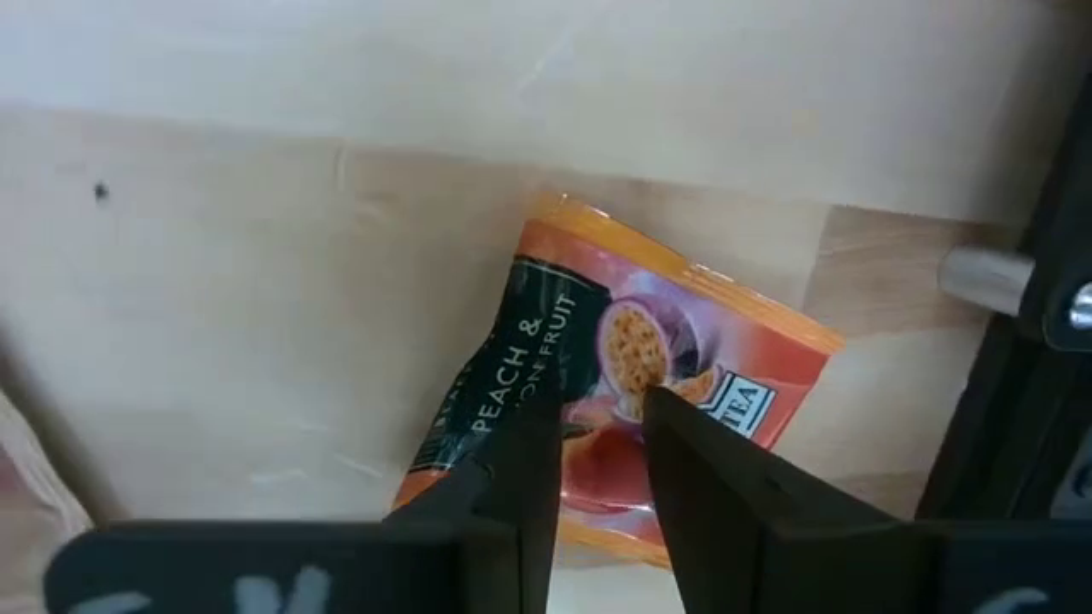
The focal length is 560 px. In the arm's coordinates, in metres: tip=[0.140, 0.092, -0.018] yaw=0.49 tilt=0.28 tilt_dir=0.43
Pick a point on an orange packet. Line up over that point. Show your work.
Orange packet: pixel (623, 321)
Going straight down, the gripper lands at: (602, 405)
Error right in the image ≈ 0.001 m
Error up in the image ≈ 0.020 m
Image right, in the arm's axes = (cos(yaw), sin(yaw)) = (cos(0.49), sin(0.49)) = (0.882, 0.471)
Image up, in the arm's axes = (-sin(yaw), cos(yaw)) = (-0.471, 0.882)
Move = error right × image right + error up × image up = 0.001 × (0.882, 0.471) + 0.020 × (-0.471, 0.882) = (-0.009, 0.018) m
Goal = tip + move = (0.140, 0.092) + (-0.009, 0.018) = (0.131, 0.110) m
Length of the move = √((-0.009)² + 0.018²) = 0.02012 m
Lined up before moving (within 0.02 m)? 0.02012 ≥ 0.02, so no
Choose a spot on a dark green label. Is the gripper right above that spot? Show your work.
Dark green label: pixel (533, 360)
Going straight down, the gripper lands at: (602, 405)
Error right in the image ≈ -0.015 m
Error up in the image ≈ 0.012 m
Image right, in the arm's axes = (cos(yaw), sin(yaw)) = (cos(0.49), sin(0.49)) = (0.882, 0.471)
Image up, in the arm's axes = (-sin(yaw), cos(yaw)) = (-0.471, 0.882)
Move = error right × image right + error up × image up = -0.015 × (0.882, 0.471) + 0.012 × (-0.471, 0.882) = (-0.019, 0.004) m
Goal = tip + move = (0.140, 0.092) + (-0.019, 0.004) = (0.121, 0.096) m
Length of the move = √((-0.019)² + 0.004²) = 0.019 m
Lined up (within 0.02 m)? 0.019 < 0.02, so yes
